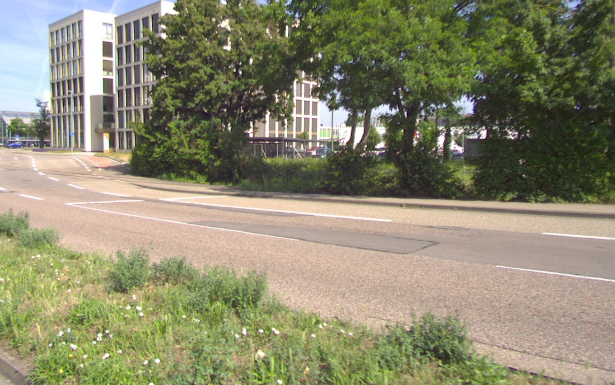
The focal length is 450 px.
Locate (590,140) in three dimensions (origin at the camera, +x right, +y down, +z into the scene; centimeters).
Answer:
(847, -156, 1452)

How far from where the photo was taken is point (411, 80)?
1475 cm

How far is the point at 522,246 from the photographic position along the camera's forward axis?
766 centimetres

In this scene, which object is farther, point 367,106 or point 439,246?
point 367,106

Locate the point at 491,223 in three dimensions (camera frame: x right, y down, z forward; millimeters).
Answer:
(4177, 666, 10936)

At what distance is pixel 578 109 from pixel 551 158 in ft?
5.39

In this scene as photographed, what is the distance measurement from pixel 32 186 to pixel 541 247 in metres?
25.6

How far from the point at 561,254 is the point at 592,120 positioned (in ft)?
31.8

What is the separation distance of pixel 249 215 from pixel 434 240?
5.44 m

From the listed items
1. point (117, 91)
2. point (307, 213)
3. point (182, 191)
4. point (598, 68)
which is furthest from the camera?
point (117, 91)

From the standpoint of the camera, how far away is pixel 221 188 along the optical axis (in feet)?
85.4

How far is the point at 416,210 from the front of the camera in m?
13.8

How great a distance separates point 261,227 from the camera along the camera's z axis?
10.0 metres

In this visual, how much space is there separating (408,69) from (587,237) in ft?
25.6

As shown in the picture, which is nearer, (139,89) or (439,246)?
(439,246)

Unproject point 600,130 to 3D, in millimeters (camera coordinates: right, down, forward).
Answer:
(8711, -1821, 14448)

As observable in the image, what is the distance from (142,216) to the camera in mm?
11961

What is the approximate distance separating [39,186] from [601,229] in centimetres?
2584

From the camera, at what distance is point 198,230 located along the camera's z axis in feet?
31.1

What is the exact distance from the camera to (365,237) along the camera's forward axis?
8504 millimetres

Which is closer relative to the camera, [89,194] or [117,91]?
[89,194]

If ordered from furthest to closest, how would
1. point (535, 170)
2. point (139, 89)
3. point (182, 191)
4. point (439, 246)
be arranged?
point (139, 89) → point (182, 191) → point (535, 170) → point (439, 246)

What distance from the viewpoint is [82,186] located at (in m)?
25.2
